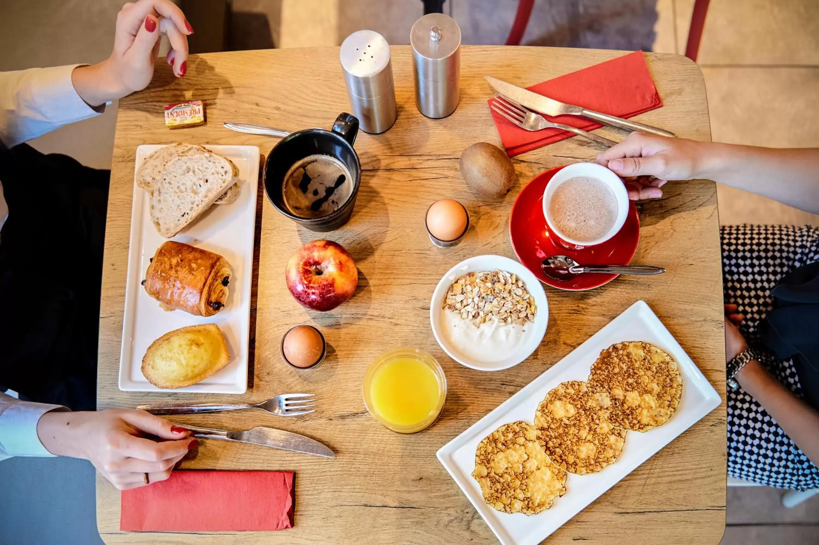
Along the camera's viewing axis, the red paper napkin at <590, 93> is 78.2 cm out.
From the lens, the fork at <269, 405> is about 74.1 cm away.
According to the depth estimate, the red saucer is 75.3 cm from the camera.
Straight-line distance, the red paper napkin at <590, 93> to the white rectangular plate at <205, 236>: 48.2 cm.
